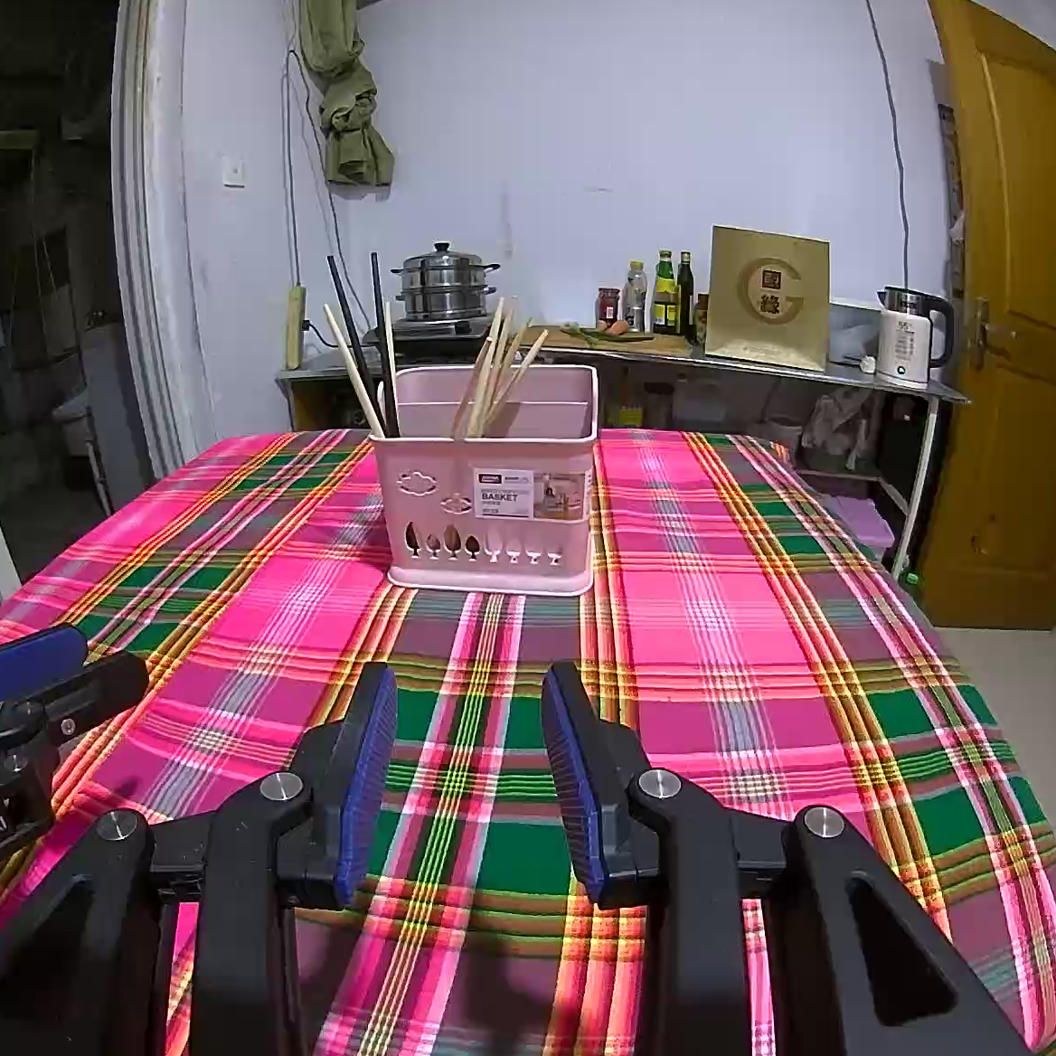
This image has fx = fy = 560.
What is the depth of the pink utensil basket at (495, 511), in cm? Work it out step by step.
Actual size ≈ 13.9 cm
Edges: (379, 475), (592, 481)
Apparent size = √((592 − 379)² + (481 − 475)²) = 213 px
Distance = focal length × actual size ÷ apparent size = 560 × 13.9 ÷ 213 = 36.5 cm
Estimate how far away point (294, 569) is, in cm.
42.6
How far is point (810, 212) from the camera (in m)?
1.21
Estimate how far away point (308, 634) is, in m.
0.35
